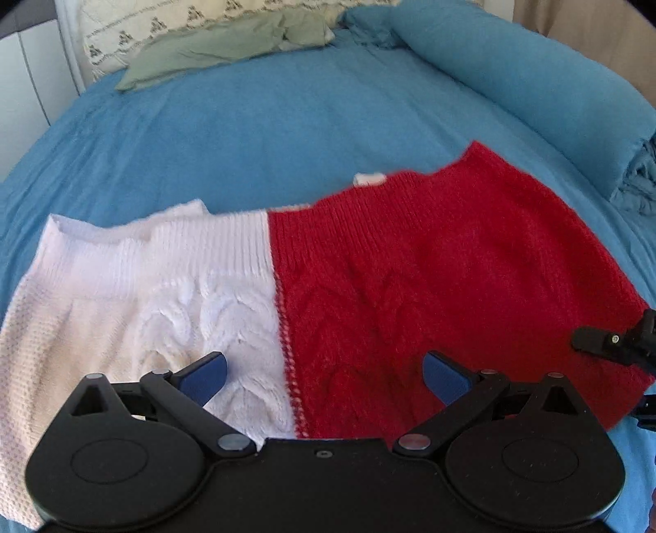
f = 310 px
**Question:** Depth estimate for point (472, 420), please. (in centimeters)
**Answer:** 6.9

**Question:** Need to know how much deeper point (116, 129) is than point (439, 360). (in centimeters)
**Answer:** 32.4

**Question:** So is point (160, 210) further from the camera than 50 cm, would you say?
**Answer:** No

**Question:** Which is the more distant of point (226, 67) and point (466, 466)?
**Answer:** point (226, 67)

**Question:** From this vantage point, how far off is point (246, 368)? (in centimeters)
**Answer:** 15.8

